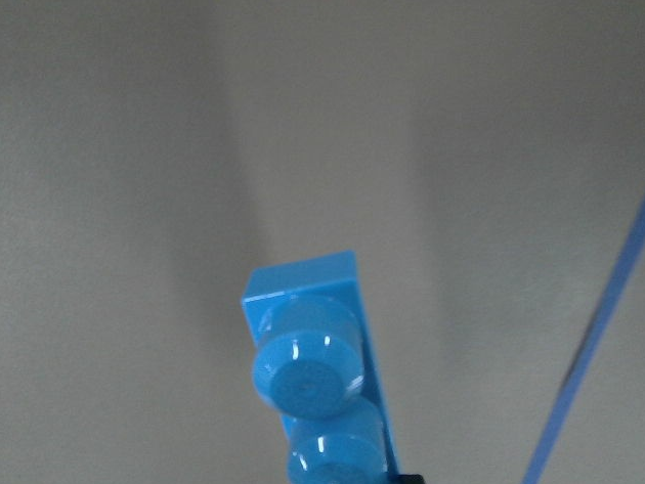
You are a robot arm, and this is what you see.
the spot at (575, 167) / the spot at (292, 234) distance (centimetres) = 13.9
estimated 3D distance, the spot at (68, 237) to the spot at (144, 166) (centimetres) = 5.4
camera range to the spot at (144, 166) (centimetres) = 21.9
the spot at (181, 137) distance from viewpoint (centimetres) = 21.5
